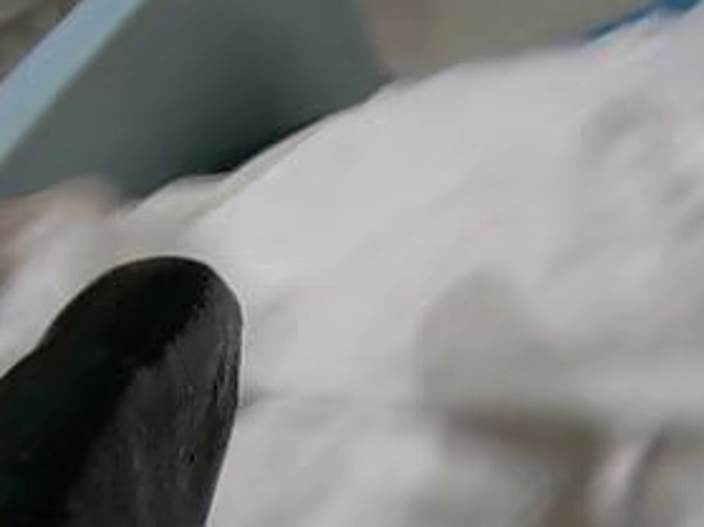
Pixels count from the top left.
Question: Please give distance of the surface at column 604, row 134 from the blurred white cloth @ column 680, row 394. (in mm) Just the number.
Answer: 49

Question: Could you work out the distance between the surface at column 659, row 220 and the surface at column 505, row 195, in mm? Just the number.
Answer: 30

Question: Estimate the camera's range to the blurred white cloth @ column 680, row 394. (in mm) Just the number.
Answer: 140

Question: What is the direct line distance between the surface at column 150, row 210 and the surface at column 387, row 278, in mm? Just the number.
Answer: 100

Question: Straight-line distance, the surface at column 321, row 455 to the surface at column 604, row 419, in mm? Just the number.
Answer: 45

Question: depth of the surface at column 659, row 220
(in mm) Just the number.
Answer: 152

